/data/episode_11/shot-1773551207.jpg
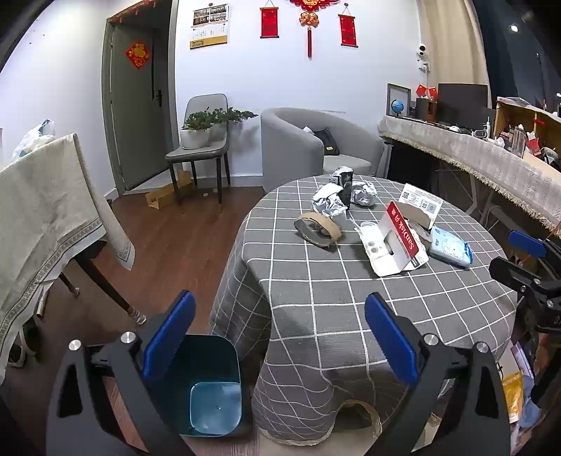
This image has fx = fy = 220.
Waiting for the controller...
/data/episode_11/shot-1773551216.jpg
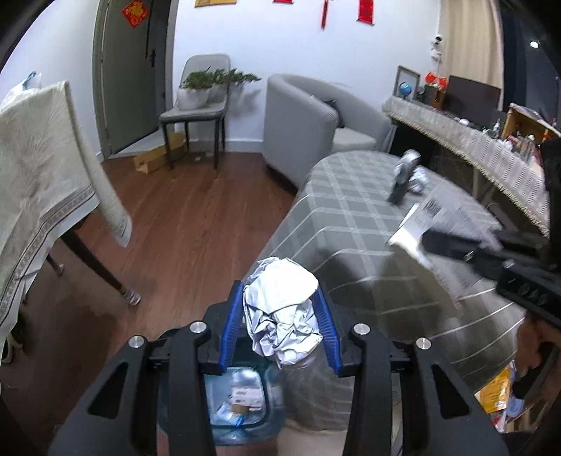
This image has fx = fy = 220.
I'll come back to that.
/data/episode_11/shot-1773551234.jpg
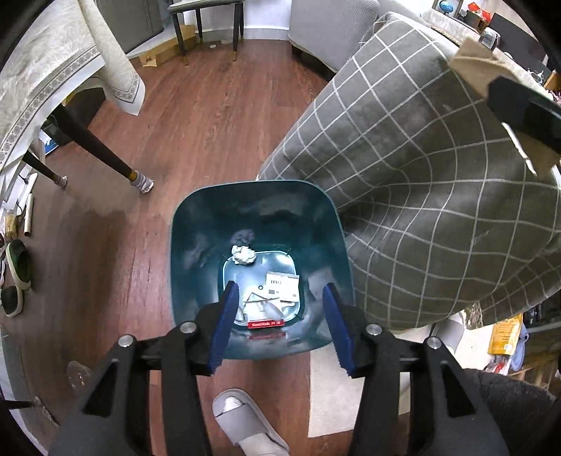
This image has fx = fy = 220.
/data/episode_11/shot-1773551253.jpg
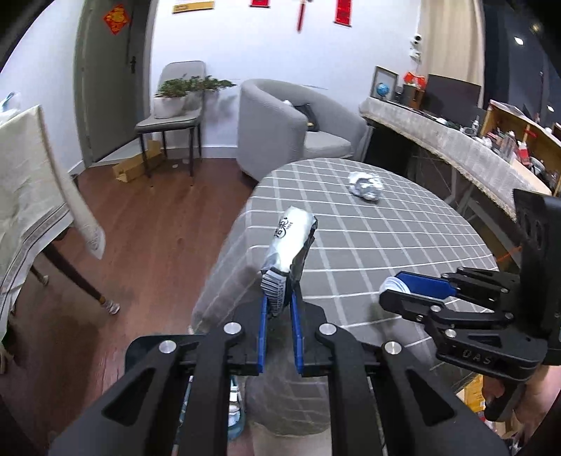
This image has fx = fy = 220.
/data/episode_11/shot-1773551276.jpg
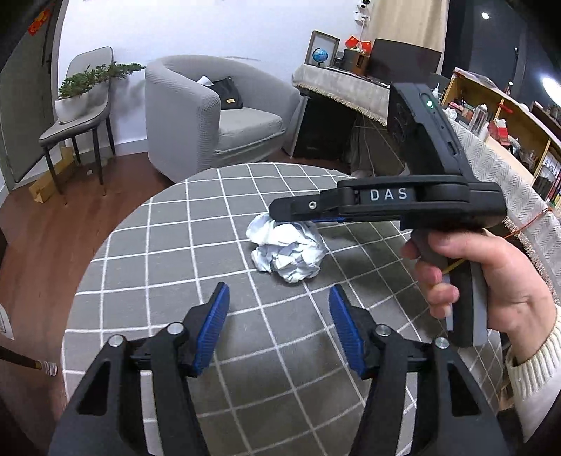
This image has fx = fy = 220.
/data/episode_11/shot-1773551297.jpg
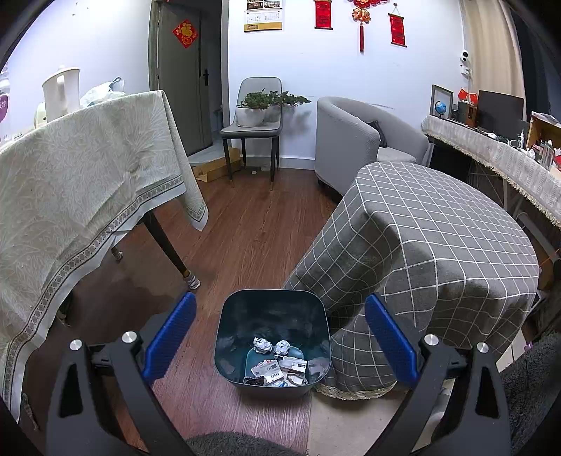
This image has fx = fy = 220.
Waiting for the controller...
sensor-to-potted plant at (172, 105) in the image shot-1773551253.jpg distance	1035 millimeters.
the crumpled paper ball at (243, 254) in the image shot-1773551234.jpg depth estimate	485 millimeters.
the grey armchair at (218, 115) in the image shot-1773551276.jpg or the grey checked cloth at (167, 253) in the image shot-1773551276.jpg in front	The grey checked cloth.
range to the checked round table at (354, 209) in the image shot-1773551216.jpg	253 millimeters.
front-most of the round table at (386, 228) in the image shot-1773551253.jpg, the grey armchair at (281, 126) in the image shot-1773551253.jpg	The round table.
